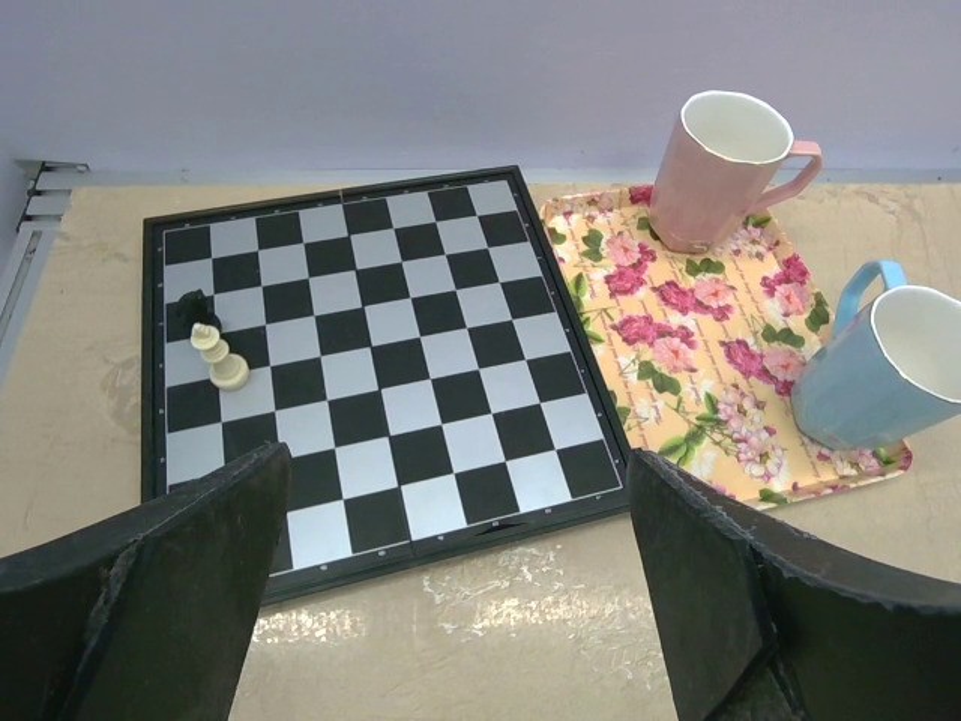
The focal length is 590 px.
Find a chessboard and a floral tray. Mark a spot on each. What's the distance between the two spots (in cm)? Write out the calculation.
Chessboard: pixel (398, 316), depth ≈ 43.9 cm
Floral tray: pixel (701, 338), depth ≈ 46.8 cm
Gap across the image ≈ 23.9 cm
Depth gap = 46.8 - 43.9 = 2.9 cm
Straight-line distance = sqrt(gap across the image^2 + depth gap^2) = sqrt(23.9^2 + 2.9^2) = 24.1 cm
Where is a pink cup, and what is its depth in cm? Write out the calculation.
Pixel: (729, 143)
Edge pixels: (684, 104), (752, 213)
Size in the image = sqrt((752 - 684)^2 + (213 - 104)^2) = 128 px
Physical size ≈ 9.9 cm
Depth = focal length * physical size / size in the image = 590 * 9.9 / 128 = 45.6 cm
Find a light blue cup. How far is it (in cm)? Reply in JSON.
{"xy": [886, 376], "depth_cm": 34.1}
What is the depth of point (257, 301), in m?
0.437
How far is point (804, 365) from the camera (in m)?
0.464
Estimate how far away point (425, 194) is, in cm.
50.1
